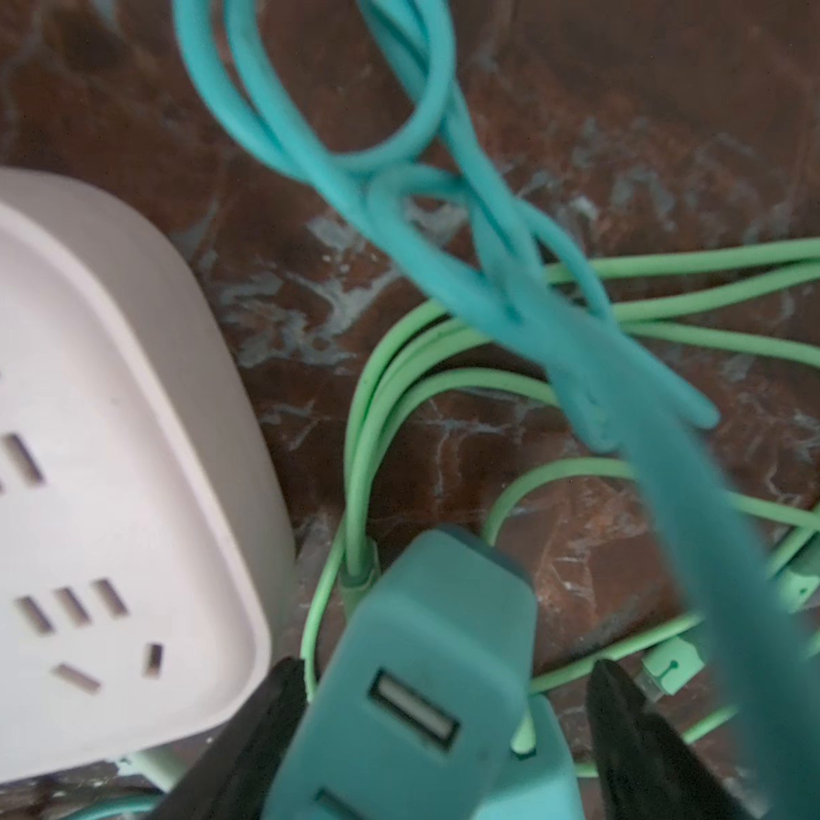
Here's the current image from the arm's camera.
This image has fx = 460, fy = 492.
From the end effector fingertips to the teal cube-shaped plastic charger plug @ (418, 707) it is 0.04 metres.
